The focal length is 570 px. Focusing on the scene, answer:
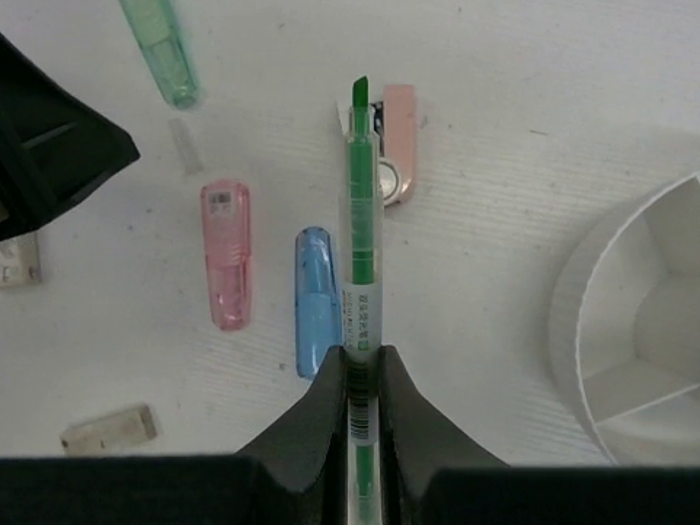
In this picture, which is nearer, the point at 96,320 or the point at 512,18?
the point at 512,18

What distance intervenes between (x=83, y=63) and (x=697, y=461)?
0.409 m

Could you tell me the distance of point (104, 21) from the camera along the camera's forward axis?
1.164 ft

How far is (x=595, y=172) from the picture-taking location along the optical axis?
1.003ft

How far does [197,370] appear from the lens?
340 millimetres

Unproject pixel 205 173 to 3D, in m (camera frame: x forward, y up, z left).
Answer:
(0.342, 0.052, 0.084)

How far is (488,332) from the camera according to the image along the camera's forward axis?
31.3cm

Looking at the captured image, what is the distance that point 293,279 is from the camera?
331 millimetres

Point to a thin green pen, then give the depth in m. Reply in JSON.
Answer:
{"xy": [360, 227], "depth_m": 0.129}

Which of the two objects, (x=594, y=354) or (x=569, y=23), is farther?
(x=569, y=23)

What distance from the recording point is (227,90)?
13.41 inches

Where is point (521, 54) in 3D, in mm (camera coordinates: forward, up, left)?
(314, 114, -95)

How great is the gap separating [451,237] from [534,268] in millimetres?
48

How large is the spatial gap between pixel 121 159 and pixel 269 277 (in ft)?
0.412

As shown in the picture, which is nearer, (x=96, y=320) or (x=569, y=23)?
(x=569, y=23)

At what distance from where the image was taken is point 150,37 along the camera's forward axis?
1.103ft

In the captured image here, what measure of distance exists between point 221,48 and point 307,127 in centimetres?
7.1

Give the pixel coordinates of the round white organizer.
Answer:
(591, 304)

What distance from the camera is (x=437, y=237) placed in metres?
0.319
